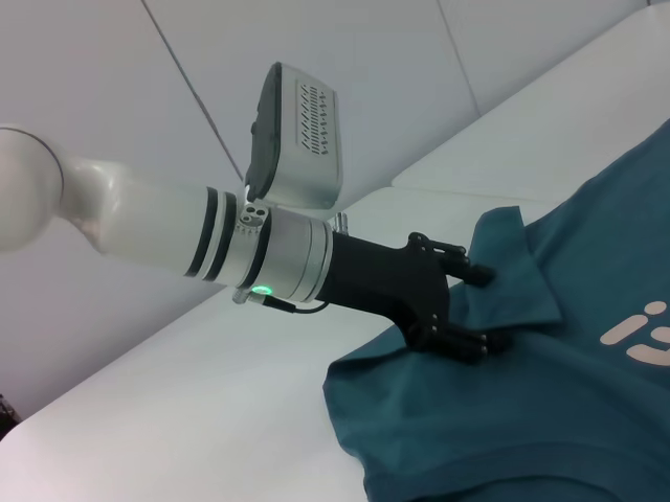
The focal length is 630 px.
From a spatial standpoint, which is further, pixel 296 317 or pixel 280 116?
pixel 296 317

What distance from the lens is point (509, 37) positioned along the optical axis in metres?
0.982

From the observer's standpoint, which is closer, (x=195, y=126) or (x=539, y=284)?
(x=539, y=284)

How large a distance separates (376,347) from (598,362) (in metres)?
0.184

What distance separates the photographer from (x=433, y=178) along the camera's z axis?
84.3cm

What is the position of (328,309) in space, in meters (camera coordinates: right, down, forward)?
(-0.013, 0.058, 0.649)

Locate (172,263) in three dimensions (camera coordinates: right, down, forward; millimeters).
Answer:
(-106, 7, 399)

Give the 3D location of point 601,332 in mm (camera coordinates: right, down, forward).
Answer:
(176, 54, 434)

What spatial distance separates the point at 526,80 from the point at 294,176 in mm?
767

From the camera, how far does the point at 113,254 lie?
39.0 centimetres

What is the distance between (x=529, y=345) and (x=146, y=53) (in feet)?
1.867

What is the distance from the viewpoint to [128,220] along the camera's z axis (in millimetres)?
379

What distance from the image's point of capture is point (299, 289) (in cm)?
42.3

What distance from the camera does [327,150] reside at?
37.4 cm

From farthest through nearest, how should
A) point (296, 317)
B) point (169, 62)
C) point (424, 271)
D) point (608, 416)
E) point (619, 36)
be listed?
1. point (619, 36)
2. point (169, 62)
3. point (296, 317)
4. point (424, 271)
5. point (608, 416)

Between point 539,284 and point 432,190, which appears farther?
point 432,190

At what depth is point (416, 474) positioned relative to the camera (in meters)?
0.385

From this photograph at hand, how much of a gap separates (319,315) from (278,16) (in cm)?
41.4

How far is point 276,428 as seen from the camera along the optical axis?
1.659ft

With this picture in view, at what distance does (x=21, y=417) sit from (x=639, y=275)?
70.8 centimetres

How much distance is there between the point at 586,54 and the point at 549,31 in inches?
2.72

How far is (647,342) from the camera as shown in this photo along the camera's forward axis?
406mm

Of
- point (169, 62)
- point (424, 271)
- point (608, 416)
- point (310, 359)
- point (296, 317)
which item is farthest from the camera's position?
point (169, 62)
